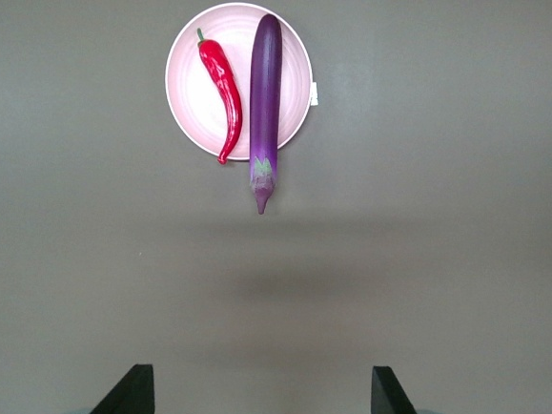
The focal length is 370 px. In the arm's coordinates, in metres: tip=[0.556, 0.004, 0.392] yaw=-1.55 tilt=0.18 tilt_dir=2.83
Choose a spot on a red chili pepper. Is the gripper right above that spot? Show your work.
Red chili pepper: pixel (214, 59)
Where the gripper would land: (296, 206)
Offset right in the picture ≈ -0.104 m
Offset up in the picture ≈ 0.201 m
Picture right, in the arm's axes = (cos(yaw), sin(yaw)) = (cos(-1.55), sin(-1.55)) = (0.021, -1.000)
Picture up, in the arm's axes = (-sin(yaw), cos(yaw)) = (1.000, 0.021)
Move = offset right · picture right + offset up · picture up = -0.104 · (0.021, -1.000) + 0.201 · (1.000, 0.021) = (0.199, 0.108) m
Goal = tip + move = (0.556, 0.004) + (0.199, 0.108) = (0.755, 0.112) m
Distance to move = √(0.199² + 0.108²) = 0.226 m
Lined up (within 0.02 m)? 0.226 ≥ 0.02, so no
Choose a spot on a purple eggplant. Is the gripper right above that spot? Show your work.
Purple eggplant: pixel (267, 54)
Where the gripper would land: (296, 206)
Offset right in the picture ≈ -0.031 m
Offset up in the picture ≈ 0.201 m
Picture right, in the arm's axes = (cos(yaw), sin(yaw)) = (cos(-1.55), sin(-1.55)) = (0.021, -1.000)
Picture up, in the arm's axes = (-sin(yaw), cos(yaw)) = (1.000, 0.021)
Move = offset right · picture right + offset up · picture up = -0.031 · (0.021, -1.000) + 0.201 · (1.000, 0.021) = (0.200, 0.035) m
Goal = tip + move = (0.556, 0.004) + (0.200, 0.035) = (0.756, 0.039) m
Distance to move = √(0.200² + 0.035²) = 0.203 m
Lined up (within 0.02 m)? 0.203 ≥ 0.02, so no
